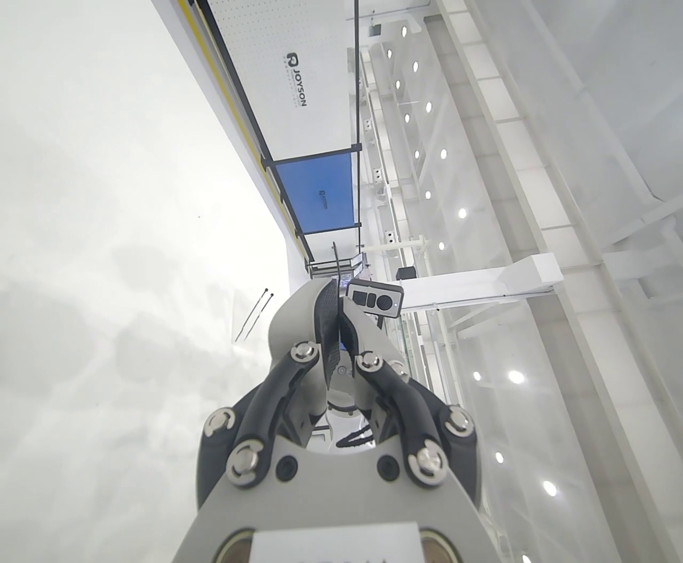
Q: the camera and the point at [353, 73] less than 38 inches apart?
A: No.
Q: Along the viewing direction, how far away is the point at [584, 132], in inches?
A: 105.7 inches.
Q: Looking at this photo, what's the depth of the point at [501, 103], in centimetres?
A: 357.7 centimetres.
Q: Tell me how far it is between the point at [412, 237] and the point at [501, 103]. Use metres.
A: 2.774 metres.
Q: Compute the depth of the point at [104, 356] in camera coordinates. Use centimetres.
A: 17.8 centimetres.
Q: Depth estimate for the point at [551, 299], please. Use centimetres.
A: 311.9 centimetres.
